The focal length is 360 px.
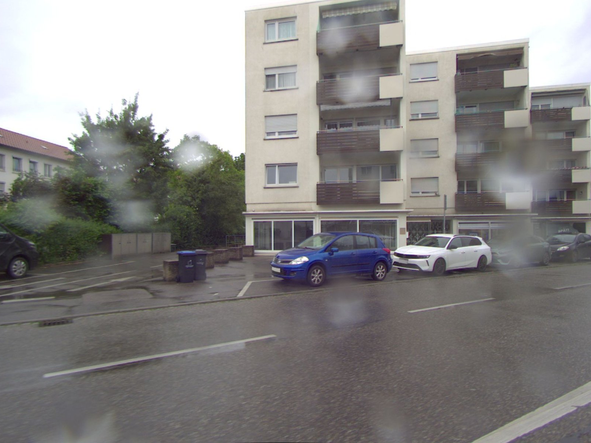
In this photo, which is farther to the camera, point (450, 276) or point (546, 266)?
point (546, 266)

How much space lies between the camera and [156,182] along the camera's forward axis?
888 inches

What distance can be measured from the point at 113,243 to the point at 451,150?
76.8 feet

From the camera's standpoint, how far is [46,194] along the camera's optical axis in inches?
688

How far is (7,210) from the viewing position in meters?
13.5

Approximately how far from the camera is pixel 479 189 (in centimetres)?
2727

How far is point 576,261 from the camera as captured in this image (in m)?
17.8

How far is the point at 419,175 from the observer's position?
90.9 ft

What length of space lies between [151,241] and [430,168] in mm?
20172

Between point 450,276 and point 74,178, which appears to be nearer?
point 450,276

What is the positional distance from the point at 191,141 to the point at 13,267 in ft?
102

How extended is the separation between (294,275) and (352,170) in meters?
13.2

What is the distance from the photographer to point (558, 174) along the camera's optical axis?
113ft

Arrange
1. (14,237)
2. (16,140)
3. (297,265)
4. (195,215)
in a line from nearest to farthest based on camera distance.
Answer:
(297,265)
(14,237)
(195,215)
(16,140)

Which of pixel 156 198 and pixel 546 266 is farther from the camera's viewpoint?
pixel 156 198

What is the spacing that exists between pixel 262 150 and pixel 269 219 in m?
5.90

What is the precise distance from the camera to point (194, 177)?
31496 millimetres

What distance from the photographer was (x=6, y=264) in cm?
1091

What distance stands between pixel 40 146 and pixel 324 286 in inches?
1658

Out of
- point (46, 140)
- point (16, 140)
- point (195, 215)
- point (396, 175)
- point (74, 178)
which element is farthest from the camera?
point (46, 140)

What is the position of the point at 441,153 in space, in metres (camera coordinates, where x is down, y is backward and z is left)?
(-4.88, -27.32, -10.74)

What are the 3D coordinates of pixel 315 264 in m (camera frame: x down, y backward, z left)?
(1.21, -10.60, -0.57)

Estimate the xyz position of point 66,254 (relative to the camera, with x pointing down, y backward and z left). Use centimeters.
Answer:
(145, -1624, 1048)
